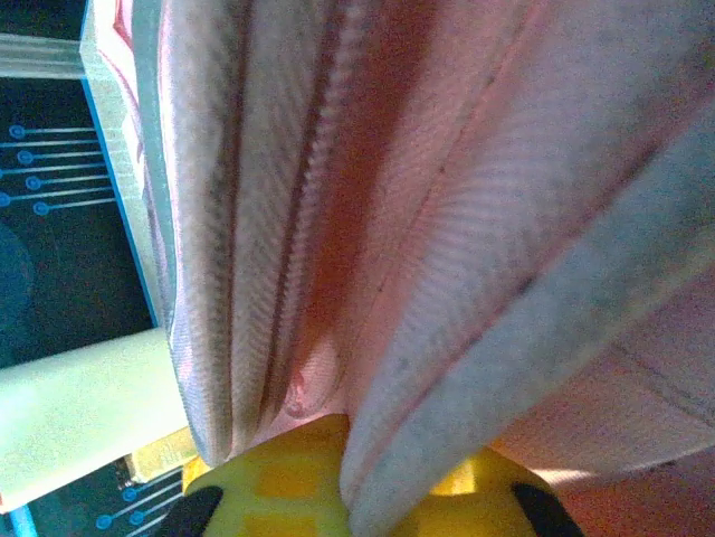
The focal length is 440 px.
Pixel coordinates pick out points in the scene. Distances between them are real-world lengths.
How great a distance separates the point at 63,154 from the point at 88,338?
0.270 metres

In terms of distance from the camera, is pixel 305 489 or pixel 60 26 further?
pixel 60 26

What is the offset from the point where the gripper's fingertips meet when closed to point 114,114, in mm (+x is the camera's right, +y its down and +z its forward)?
(-303, -230, 441)

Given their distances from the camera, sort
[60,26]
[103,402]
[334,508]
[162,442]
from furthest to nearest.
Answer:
[60,26] → [162,442] → [103,402] → [334,508]

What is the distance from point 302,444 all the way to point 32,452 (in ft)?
1.560

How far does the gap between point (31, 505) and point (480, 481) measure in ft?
2.377

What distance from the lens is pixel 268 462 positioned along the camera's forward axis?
0.070 metres

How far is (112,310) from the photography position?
2.109 ft

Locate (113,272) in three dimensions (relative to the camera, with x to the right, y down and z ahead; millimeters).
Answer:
(-368, -1, 650)

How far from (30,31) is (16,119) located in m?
0.121

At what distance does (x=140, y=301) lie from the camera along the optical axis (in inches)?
26.27

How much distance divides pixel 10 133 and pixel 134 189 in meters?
0.227

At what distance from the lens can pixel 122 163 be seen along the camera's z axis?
1.840ft

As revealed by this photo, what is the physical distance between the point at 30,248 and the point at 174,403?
1.031 ft

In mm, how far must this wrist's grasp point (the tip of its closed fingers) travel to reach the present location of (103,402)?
466

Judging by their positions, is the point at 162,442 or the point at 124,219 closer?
the point at 162,442

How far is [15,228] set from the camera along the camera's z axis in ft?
1.929

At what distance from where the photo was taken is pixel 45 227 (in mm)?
608

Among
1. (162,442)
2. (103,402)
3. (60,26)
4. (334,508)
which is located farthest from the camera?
(60,26)

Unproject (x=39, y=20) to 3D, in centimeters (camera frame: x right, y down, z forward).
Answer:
(-43.2, -34.1, 58.6)

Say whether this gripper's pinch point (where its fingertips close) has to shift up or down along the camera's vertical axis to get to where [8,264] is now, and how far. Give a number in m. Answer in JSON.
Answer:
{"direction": "up", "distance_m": 0.046}

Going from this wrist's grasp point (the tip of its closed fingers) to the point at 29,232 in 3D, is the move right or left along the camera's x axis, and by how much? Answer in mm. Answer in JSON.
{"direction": "left", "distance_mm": 456}

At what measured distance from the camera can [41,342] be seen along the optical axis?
589 mm

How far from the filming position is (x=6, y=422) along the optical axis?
404 millimetres

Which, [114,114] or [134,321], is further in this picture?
[134,321]

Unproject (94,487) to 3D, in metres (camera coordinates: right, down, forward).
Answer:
(-0.373, 0.301, 0.609)

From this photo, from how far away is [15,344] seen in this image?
57.3cm
